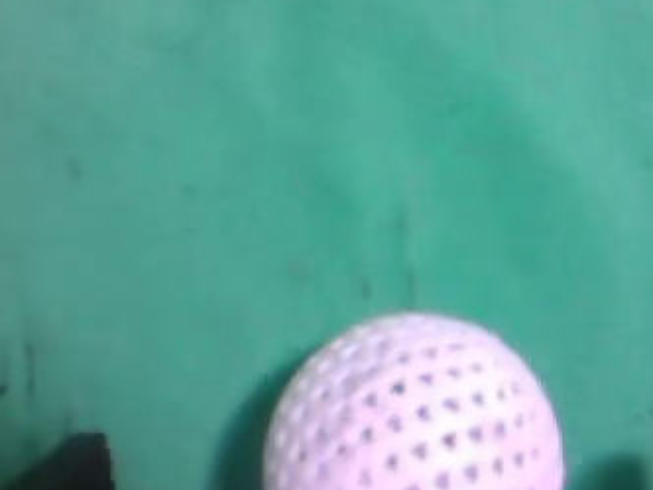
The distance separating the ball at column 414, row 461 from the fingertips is 0.4 cm.
